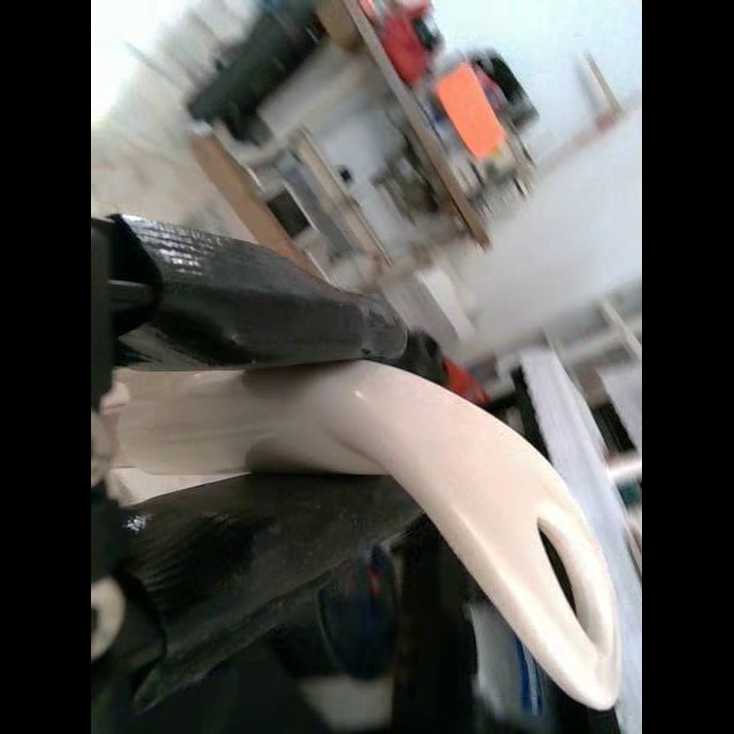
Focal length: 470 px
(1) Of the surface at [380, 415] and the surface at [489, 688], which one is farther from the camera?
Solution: the surface at [489, 688]
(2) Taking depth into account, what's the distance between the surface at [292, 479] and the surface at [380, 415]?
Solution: around 0.019 meters
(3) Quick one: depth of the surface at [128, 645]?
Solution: around 0.065 meters
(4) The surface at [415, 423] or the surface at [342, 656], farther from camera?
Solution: the surface at [342, 656]
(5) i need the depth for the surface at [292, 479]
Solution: around 0.072 meters
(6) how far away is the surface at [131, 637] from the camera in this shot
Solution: around 0.066 meters
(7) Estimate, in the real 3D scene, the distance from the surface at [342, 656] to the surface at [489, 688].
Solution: around 0.260 meters
